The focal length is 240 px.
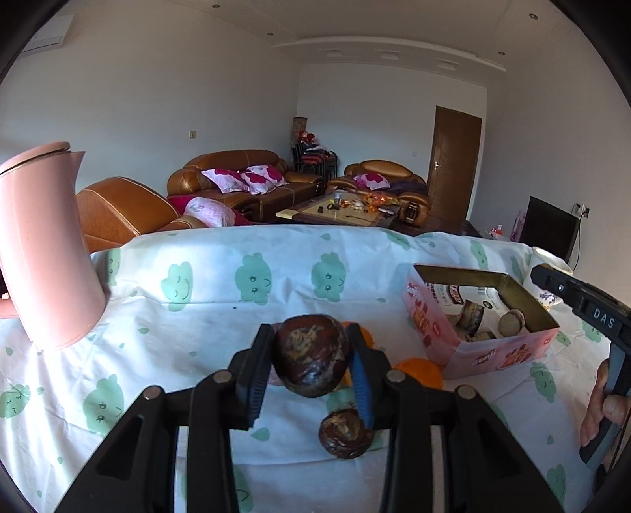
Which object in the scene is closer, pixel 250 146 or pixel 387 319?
pixel 387 319

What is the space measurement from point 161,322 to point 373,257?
27.2cm

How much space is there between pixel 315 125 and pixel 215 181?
2841 millimetres

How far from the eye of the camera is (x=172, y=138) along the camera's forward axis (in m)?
1.998

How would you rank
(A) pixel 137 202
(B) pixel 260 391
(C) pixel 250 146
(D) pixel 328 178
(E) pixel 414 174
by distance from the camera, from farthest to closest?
1. (D) pixel 328 178
2. (E) pixel 414 174
3. (C) pixel 250 146
4. (A) pixel 137 202
5. (B) pixel 260 391

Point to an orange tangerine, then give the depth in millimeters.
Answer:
(419, 371), 159 millimeters

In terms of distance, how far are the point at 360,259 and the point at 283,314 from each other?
12.4 cm

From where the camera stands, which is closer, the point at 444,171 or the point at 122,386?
the point at 122,386

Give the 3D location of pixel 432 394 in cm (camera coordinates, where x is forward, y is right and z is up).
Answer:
(6.7, 4.3, -4.3)

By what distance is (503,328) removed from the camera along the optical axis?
22.9 centimetres

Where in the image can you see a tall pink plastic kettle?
(45, 253)

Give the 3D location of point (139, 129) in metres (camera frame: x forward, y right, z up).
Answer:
(1.582, -1.606, 1.338)

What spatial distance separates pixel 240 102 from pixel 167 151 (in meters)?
1.381

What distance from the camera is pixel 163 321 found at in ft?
0.741

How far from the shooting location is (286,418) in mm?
154

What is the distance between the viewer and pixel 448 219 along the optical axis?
12.830ft

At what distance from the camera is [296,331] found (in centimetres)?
10.3

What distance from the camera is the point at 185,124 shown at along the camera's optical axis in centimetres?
206.9

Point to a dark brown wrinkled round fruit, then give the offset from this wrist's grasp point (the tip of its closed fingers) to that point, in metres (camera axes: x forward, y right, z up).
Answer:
(311, 359), offset (-0.039, 0.002, -0.001)

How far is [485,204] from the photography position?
3.007m
